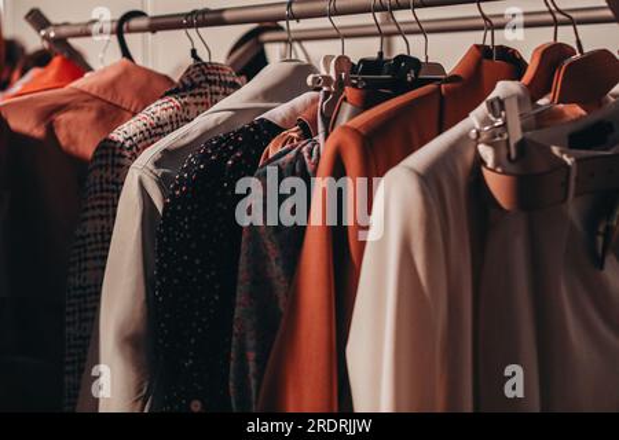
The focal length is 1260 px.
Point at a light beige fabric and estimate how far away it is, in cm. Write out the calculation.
Pixel: (145, 222)
Endpoints: (84, 409), (271, 65)
Span in pixels = sqrt((271 - 84)**2 + (409 - 65)**2) = 392 px
Physical span ~ 49.4 cm
Depth = focal length * physical span / span in pixels = 1260 * 49.4 / 392 = 158.8 cm
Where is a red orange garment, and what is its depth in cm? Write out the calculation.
Pixel: (341, 246)
Endpoints: (270, 409), (476, 46)
Span in pixels = sqrt((476 - 270)**2 + (409 - 46)**2) = 417 px
Physical span ~ 46.0 cm
Depth = focal length * physical span / span in pixels = 1260 * 46.0 / 417 = 139.0 cm
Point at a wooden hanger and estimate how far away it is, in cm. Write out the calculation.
Pixel: (545, 68)
Endpoints: (531, 99), (561, 43)
Span in pixels = sqrt((561 - 531)**2 + (99 - 43)**2) = 64 px
Physical span ~ 7.9 cm
Depth = focal length * physical span / span in pixels = 1260 * 7.9 / 64 = 155.5 cm
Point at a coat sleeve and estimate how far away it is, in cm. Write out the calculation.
Pixel: (399, 304)
Endpoints: (391, 411), (407, 169)
Span in pixels = sqrt((407 - 391)**2 + (411 - 169)**2) = 243 px
Physical span ~ 25.0 cm
Depth = focal length * physical span / span in pixels = 1260 * 25.0 / 243 = 129.6 cm
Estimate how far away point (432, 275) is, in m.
1.297
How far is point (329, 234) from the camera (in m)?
1.377
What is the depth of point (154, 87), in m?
1.977
